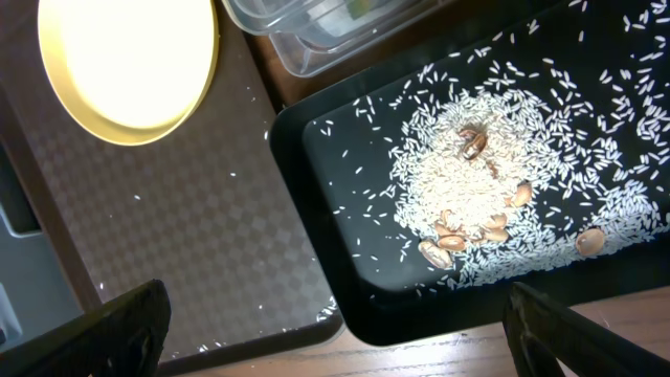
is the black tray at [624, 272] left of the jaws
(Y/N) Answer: N
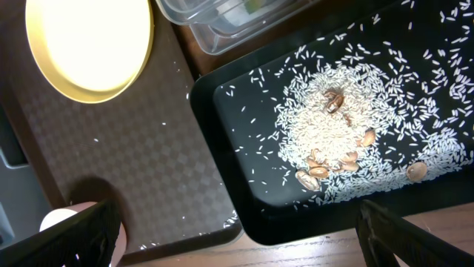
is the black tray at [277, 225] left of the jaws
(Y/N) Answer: N
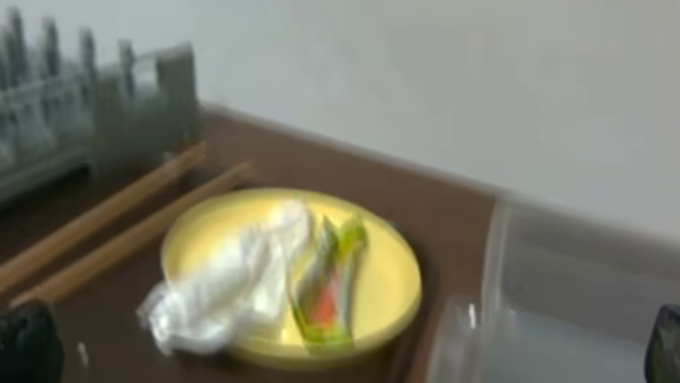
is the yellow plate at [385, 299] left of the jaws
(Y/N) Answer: N
